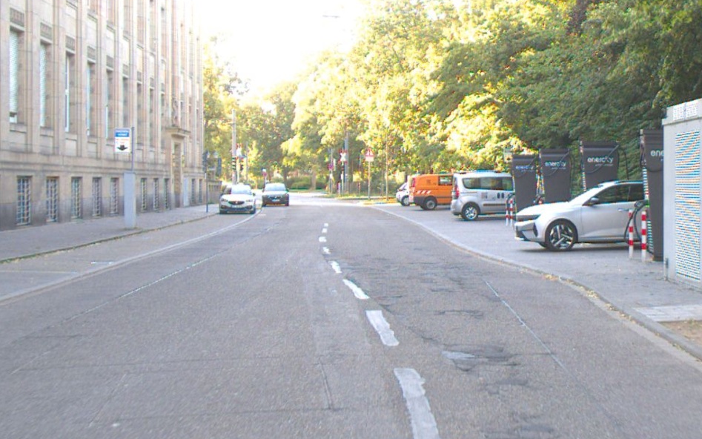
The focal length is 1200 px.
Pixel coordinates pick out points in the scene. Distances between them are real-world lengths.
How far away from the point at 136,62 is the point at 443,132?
2356 cm

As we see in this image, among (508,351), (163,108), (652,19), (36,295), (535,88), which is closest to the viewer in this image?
(508,351)

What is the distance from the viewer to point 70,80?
1733 inches

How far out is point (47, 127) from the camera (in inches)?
1605

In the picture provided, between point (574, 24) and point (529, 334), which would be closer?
point (529, 334)

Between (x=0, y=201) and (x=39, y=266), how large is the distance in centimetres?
1221

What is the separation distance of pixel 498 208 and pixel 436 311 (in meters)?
34.2

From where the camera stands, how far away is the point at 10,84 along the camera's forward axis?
35.6 meters

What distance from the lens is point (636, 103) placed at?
124 ft

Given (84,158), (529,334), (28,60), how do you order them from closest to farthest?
(529,334) → (28,60) → (84,158)

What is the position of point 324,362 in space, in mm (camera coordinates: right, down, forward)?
(-218, 1135, 10088)

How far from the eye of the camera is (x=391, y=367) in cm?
979

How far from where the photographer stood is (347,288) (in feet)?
55.8

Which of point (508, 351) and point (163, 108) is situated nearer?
point (508, 351)

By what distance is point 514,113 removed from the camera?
49.2m

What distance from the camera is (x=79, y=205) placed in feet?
145

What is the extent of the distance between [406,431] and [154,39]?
55.0 m

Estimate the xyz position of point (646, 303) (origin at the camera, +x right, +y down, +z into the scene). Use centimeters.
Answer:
(357, 97, 1427)

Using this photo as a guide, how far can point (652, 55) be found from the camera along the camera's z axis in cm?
2834

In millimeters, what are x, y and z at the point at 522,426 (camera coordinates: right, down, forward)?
(1058, 1224, 7382)

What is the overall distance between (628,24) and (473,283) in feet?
42.5

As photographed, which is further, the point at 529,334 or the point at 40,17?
the point at 40,17

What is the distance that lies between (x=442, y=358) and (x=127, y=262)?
49.7 ft
